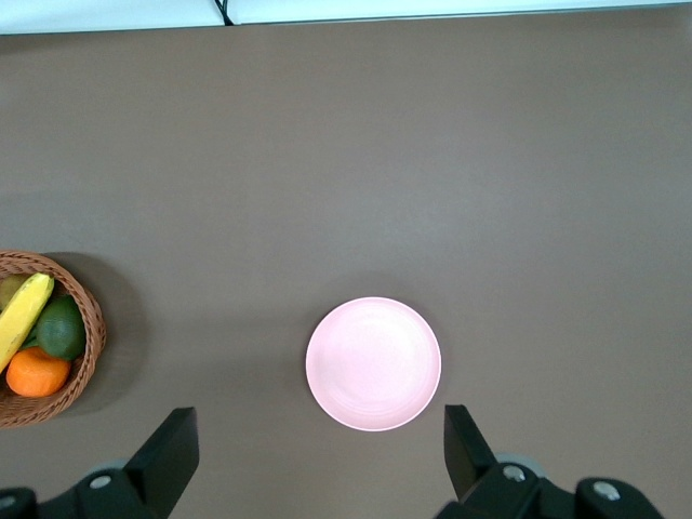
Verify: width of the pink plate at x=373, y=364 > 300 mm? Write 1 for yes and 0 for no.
0

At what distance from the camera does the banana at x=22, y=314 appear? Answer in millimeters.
550 mm

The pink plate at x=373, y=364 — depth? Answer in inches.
24.6 in

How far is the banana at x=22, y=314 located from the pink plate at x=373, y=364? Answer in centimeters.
48.4 cm

